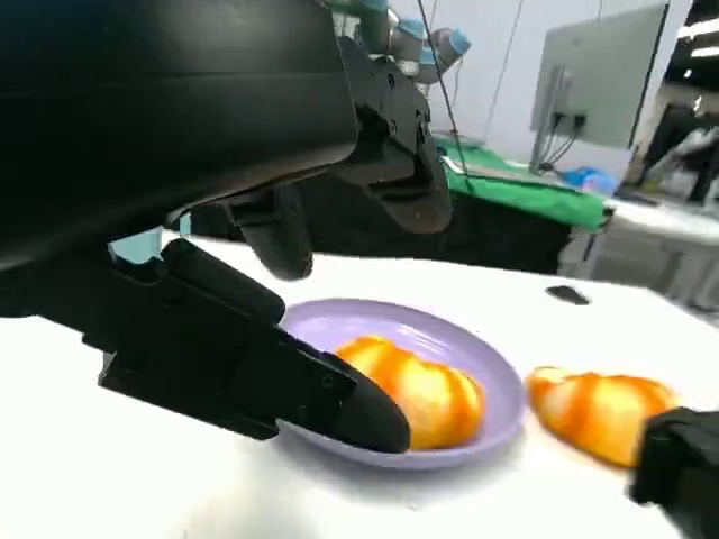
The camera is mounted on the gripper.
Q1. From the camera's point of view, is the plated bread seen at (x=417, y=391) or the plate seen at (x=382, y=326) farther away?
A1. The plate is further away.

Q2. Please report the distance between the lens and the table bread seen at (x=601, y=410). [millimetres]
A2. 289 mm from the camera.

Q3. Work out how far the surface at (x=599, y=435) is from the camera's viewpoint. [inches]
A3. Looks like 11 in.

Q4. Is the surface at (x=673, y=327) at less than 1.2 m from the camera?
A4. Yep.

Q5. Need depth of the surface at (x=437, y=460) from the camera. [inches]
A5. Maybe 9 in.

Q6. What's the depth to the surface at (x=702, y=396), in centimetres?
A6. Around 40 cm.

